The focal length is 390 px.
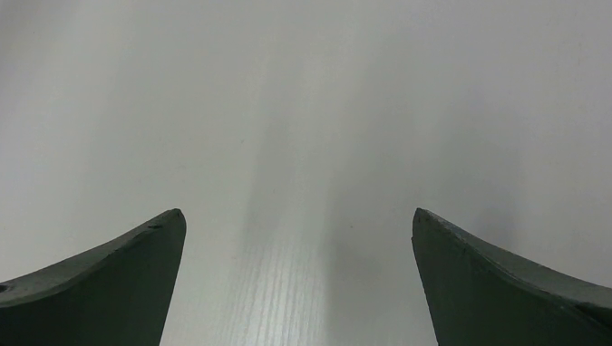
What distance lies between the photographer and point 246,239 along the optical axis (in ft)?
0.772

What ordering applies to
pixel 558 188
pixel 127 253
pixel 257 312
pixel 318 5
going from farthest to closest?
pixel 318 5 → pixel 257 312 → pixel 558 188 → pixel 127 253

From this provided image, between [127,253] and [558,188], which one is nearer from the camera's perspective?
[127,253]

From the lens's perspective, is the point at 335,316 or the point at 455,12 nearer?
the point at 335,316

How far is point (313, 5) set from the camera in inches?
10.53

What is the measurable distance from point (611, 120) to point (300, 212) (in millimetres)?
166

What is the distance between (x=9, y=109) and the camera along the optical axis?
33.5 centimetres

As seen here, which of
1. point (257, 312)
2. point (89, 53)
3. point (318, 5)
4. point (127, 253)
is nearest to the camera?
point (127, 253)

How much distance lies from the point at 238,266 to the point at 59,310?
0.534 ft

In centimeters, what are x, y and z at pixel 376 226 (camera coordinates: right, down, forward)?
(3.9, 2.9, 21.4)

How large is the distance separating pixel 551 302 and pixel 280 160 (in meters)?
0.187

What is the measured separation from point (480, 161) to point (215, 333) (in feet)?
0.578

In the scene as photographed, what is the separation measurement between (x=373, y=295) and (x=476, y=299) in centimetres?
11.5

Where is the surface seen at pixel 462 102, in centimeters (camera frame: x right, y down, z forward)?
(8.7, -3.9, 21.9)

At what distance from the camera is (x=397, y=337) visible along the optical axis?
0.645ft

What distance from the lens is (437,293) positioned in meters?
0.124

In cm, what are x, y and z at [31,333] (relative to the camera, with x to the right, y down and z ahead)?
(-4.6, 2.7, 6.5)

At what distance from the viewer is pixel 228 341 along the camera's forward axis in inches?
8.73

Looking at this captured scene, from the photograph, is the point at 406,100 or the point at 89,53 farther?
the point at 89,53

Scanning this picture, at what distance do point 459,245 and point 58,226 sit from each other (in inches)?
11.17

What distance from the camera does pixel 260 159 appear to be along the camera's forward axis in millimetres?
247

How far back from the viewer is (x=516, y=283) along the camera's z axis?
0.080m

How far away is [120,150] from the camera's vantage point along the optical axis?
28.4 cm
